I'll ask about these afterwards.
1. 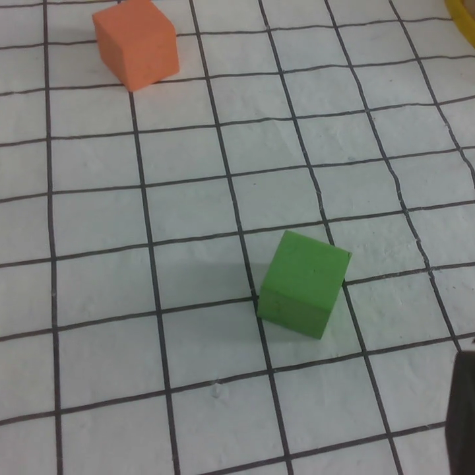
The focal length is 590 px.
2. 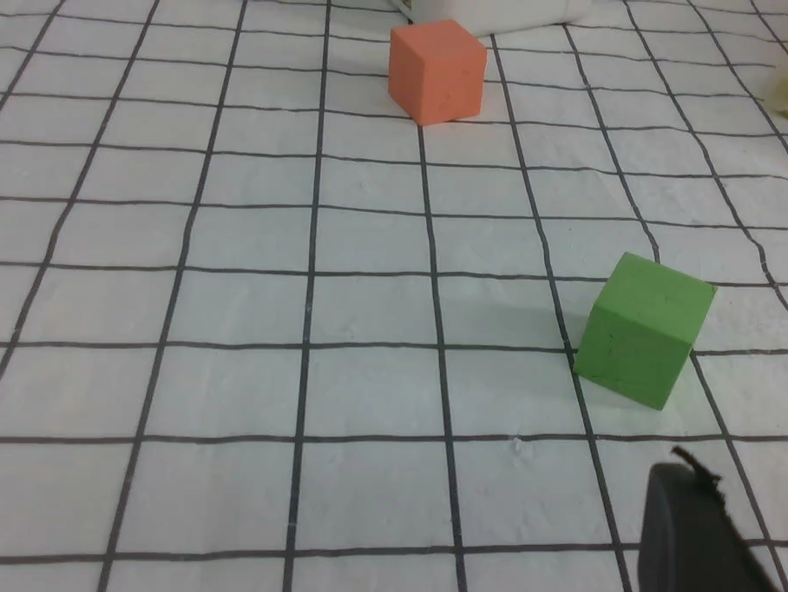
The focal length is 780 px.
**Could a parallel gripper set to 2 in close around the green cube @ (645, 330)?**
Yes

